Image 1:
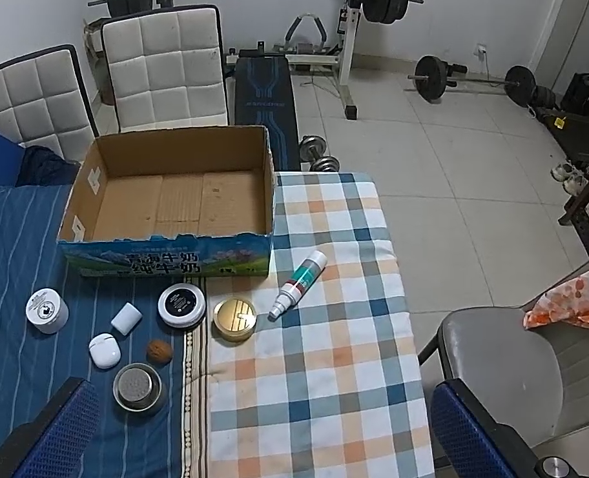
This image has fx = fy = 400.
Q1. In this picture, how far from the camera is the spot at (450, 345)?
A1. Roughly 968 mm

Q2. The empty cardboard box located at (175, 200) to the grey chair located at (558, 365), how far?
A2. Roughly 1134 mm

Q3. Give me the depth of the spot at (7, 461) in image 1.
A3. Roughly 65 mm

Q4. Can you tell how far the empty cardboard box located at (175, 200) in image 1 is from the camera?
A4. Roughly 775 mm

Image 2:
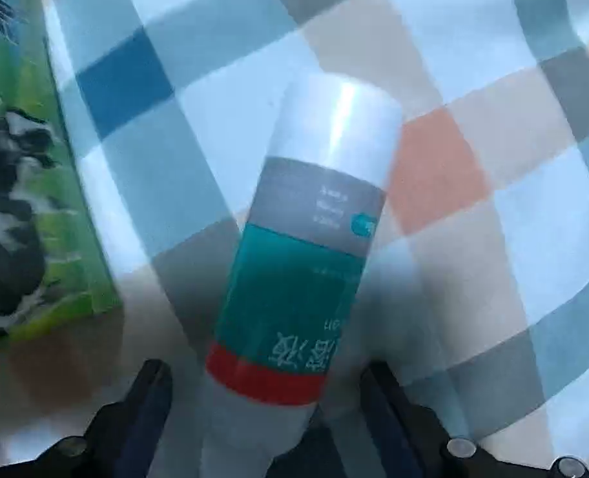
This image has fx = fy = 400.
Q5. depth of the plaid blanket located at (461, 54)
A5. Roughly 119 mm

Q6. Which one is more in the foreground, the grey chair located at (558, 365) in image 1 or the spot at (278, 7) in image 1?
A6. The grey chair located at (558, 365) in image 1

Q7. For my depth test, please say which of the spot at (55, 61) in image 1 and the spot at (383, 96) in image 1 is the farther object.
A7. The spot at (383, 96) in image 1

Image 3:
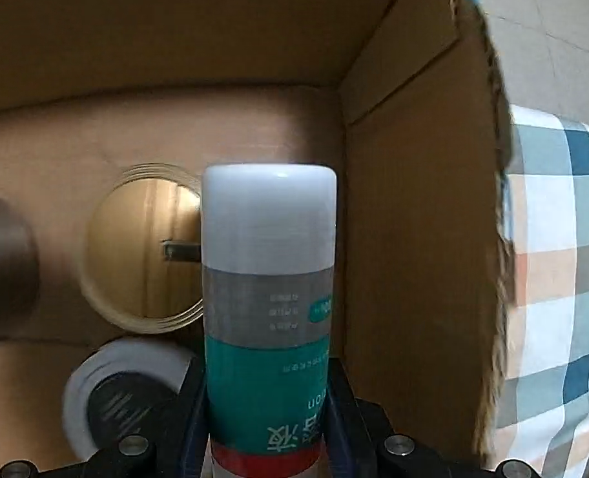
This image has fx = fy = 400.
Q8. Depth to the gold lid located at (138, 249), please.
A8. Roughly 146 mm

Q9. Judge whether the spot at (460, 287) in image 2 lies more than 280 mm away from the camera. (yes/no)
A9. No

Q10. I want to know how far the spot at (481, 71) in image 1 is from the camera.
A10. Roughly 2651 mm

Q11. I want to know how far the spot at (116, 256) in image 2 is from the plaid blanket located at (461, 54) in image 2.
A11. Roughly 137 mm

